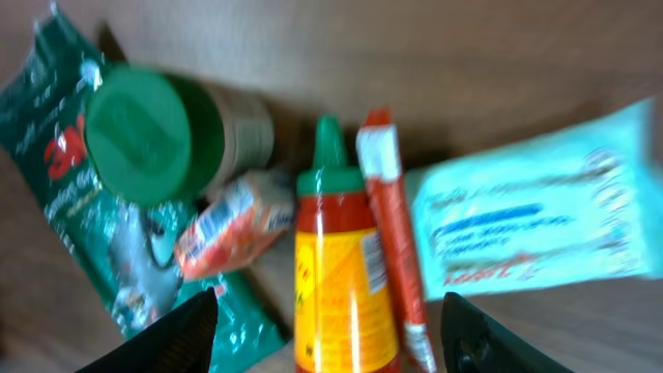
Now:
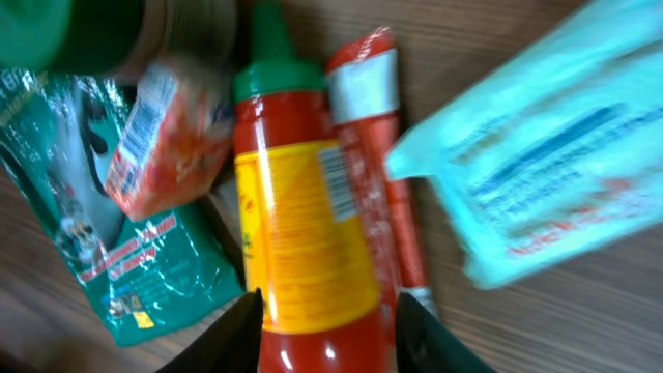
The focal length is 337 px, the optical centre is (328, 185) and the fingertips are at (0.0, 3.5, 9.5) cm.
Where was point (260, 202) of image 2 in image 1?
[315, 274]
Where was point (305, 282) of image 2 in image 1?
[343, 338]
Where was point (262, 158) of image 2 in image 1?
[319, 241]
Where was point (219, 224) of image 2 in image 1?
[259, 287]
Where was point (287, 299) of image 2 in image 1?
[328, 351]
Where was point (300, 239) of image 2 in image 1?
[343, 305]
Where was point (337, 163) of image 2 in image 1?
[374, 246]
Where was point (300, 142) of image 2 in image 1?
[350, 231]
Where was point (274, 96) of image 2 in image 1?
[331, 195]
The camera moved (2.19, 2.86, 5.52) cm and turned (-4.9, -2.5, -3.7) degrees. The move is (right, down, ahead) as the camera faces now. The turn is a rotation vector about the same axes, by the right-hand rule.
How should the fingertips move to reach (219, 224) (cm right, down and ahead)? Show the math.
Match in image 1: (259, 287)
Lens distortion: small
Without the rotation = (259, 287) rotated by (4.9, 2.5, 3.7) degrees = (270, 252)
Disparity in x = 270 - 219 = 51 px
Pixels from centre = 270 - 328 = -58 px
Depth = (focal length * move right - pixels from centre * move ahead) / disparity = (337 * 2.19 - (-58) * 5.52) / 51 = (738.03 - (-320.16)) / 51 = 1058.19 / 51 = 20.7 cm
Right of the camera = (x - centre x) * depth / focal length = (219 - 328) * 20.7 / 337 = -6.7 cm
Down from the camera = (y - centre y) * depth / focal length = (224 - 185) * 20.7 / 337 = 2.4 cm
Offset = (right, down, depth) - fingertips = (-6.7, 2.4, 20.7) - (0.0, 3.5, 9.5) = (-6.7, -1.1, 11.2) cm
Between the fingers? no
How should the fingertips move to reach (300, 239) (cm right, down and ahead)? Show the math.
Match in image 1: (343, 305)
Lens distortion: small
Without the rotation = (343, 305) rotated by (4.9, 2.5, 3.7) degrees = (350, 275)
Disparity in x = 350 - 300 = 50 px
Pixels from centre = 350 - 328 = 22 px
Depth = (focal length * move right - pixels from centre * move ahead) / disparity = (337 * 2.19 - 22 * 5.52) / 50 = (738.03 - 121.44) / 50 = 616.59 / 50 = 12.3 cm
Right of the camera = (x - centre x) * depth / focal length = (300 - 328) * 12.3 / 337 = -1.0 cm
Down from the camera = (y - centre y) * depth / focal length = (239 - 185) * 12.3 / 337 = 2.0 cm
Offset = (right, down, depth) - fingertips = (-1.0, 2.0, 12.3) - (0.0, 3.5, 9.5) = (-1.0, -1.5, 2.8) cm
Between the fingers? no
